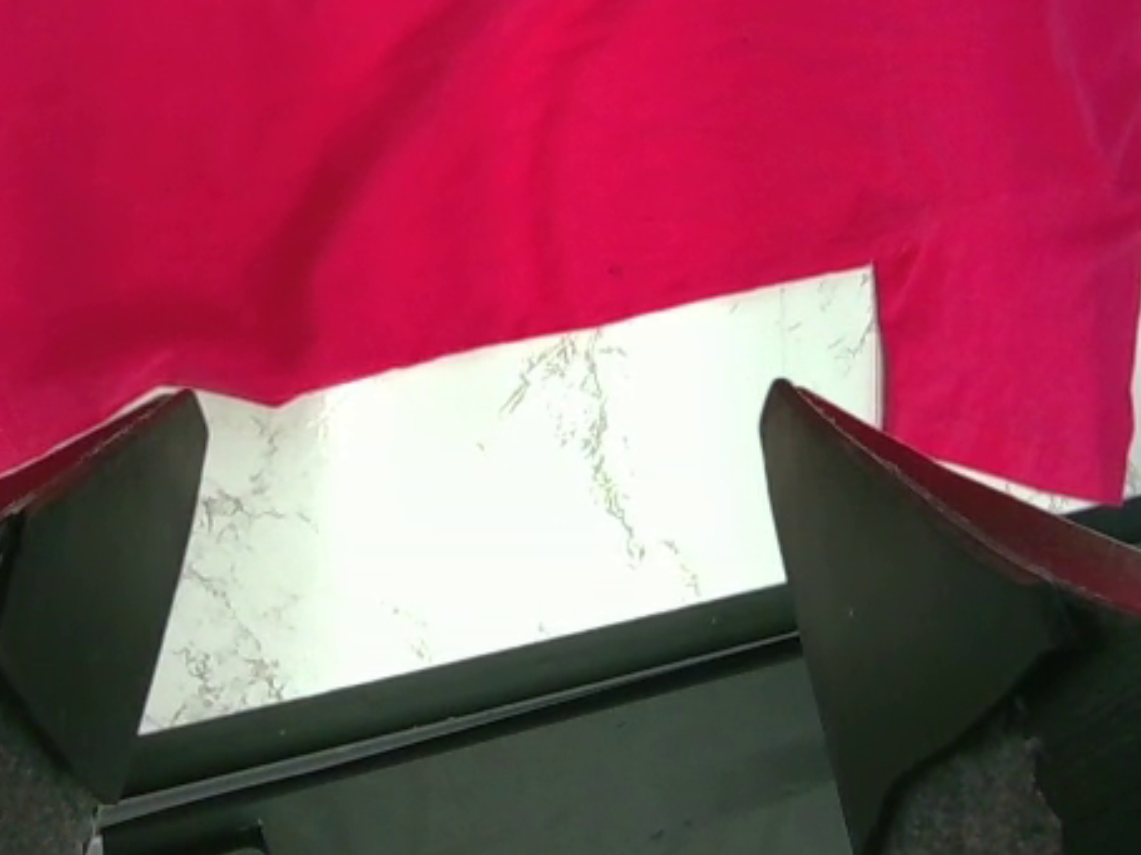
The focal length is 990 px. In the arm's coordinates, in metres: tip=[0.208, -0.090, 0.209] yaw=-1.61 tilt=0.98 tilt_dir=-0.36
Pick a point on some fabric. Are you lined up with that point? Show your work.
Fabric: at (304, 38)
Where the gripper would land if lowered vertically: (233, 357)
Error right in the picture ≈ 0.023 m
Error up in the picture ≈ 0.109 m
Picture right, in the arm's axes = (cos(yaw), sin(yaw)) = (cos(-1.61), sin(-1.61)) = (-0.039, -0.999)
Picture up, in the arm's axes = (-sin(yaw), cos(yaw)) = (0.999, -0.039)
Move = error right × picture right + error up × picture up = 0.023 × (-0.039, -0.999) + 0.109 × (0.999, -0.039) = (0.108, -0.027) m
New position = tip + move = (0.208, -0.090) + (0.108, -0.027) = (0.316, -0.117) m
Length of the move = √(0.108² + (-0.027)²) = 0.111 m
Lined up (within 0.02 m)? 0.111 ≥ 0.02, so no
